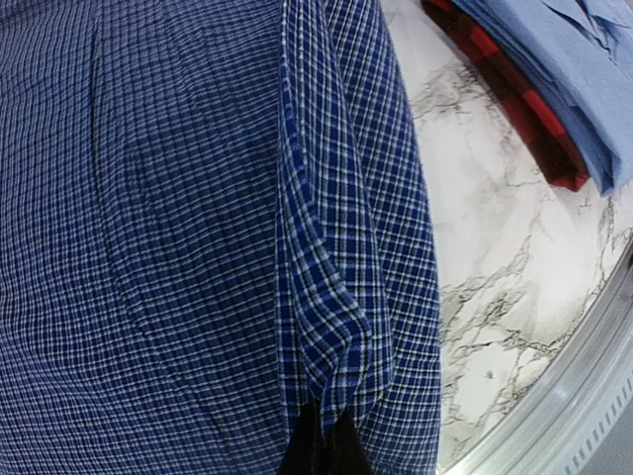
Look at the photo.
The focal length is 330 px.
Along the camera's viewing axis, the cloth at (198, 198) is 0.179 m out.
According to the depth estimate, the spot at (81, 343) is 0.157 m from the camera.
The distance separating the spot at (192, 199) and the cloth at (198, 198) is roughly 0.004 m.
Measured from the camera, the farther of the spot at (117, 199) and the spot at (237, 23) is the spot at (237, 23).
